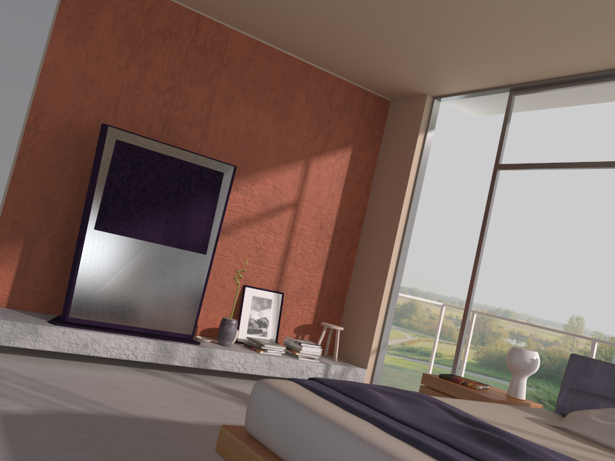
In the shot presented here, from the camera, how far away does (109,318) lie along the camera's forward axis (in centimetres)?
486

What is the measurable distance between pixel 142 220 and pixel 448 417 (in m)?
3.13

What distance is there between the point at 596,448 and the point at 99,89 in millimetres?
4422

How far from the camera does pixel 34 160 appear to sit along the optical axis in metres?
4.93

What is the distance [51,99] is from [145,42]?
95 cm

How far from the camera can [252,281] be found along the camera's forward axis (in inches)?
239

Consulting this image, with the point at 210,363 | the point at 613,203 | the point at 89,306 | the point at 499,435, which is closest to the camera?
the point at 499,435

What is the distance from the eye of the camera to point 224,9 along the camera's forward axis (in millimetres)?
5390

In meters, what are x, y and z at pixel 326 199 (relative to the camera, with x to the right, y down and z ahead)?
(0.20, -0.33, 6.48)

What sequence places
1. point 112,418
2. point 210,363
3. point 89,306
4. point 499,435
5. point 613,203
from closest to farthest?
point 499,435 < point 112,418 < point 89,306 < point 210,363 < point 613,203

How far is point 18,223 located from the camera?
4.90 metres

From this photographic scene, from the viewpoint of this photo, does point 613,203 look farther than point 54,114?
Yes

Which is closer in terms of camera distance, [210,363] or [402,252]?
[210,363]

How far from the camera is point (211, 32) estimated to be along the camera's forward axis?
223 inches

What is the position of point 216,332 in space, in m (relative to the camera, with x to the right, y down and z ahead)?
(-0.87, 0.97, 5.90)

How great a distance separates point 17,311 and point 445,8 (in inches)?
157

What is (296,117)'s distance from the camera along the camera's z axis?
20.4 feet

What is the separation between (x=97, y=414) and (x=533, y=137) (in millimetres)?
22044

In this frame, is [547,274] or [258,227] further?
[547,274]

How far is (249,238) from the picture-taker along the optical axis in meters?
6.02

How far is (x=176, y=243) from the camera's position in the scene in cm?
516

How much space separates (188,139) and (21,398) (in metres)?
2.75

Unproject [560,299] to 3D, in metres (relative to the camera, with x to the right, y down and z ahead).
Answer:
(9.16, 2.49, 22.32)
